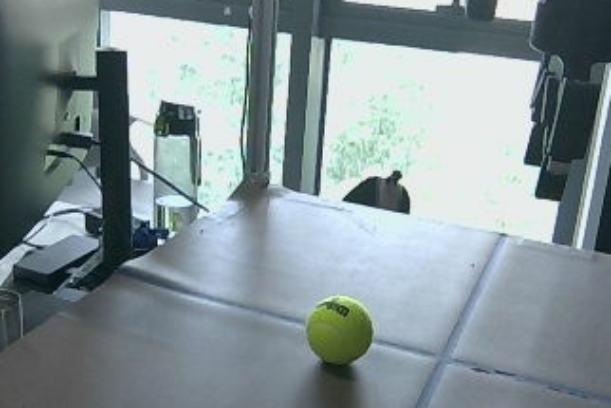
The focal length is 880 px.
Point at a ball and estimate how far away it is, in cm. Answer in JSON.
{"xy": [338, 329], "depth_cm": 85.7}
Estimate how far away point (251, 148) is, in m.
1.34
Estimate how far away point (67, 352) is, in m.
0.88
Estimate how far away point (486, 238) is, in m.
1.24
